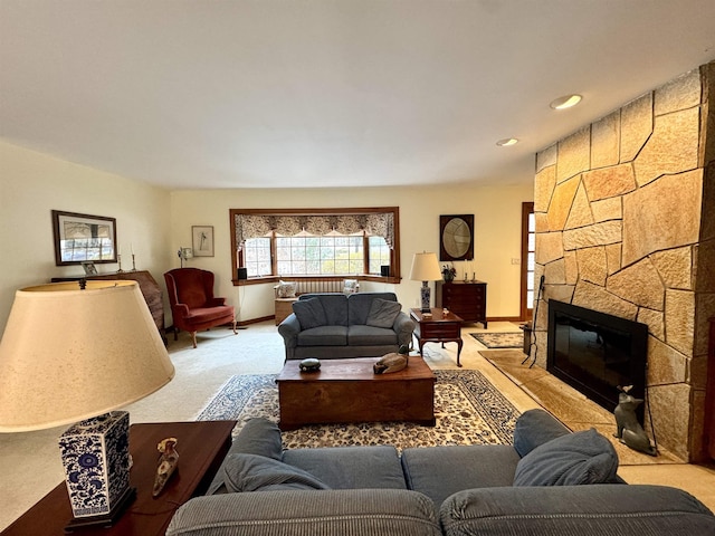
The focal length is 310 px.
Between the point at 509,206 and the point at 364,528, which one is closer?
the point at 364,528

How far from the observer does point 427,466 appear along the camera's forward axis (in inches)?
57.4

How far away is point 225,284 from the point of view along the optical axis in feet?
18.7

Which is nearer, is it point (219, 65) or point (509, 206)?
point (219, 65)

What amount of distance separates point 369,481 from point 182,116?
274 centimetres

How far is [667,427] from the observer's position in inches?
85.0

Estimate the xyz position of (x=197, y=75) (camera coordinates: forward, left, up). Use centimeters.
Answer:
(185, 96, 115)

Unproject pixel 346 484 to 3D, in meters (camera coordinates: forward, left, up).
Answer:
(1.34, 0.05, -0.94)

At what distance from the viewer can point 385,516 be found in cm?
71

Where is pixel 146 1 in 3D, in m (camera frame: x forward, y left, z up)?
(1.30, 0.88, 1.12)

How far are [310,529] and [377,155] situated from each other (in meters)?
3.38

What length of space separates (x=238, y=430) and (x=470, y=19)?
303 cm

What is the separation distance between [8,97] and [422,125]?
9.62 ft

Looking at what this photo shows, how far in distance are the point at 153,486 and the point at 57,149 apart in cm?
365

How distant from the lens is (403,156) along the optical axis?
3.56 m

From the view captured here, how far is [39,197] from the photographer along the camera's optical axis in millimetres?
3227

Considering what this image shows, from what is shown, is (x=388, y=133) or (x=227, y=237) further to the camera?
(x=227, y=237)

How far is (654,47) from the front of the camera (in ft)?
5.51

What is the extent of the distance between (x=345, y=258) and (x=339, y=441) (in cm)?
428

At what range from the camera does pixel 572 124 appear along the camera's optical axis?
9.11 ft

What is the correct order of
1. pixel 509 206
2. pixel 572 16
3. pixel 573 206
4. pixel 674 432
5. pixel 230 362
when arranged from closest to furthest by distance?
pixel 572 16
pixel 674 432
pixel 573 206
pixel 230 362
pixel 509 206

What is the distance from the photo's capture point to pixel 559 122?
2.70 meters

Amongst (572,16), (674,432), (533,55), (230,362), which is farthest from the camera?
(230,362)
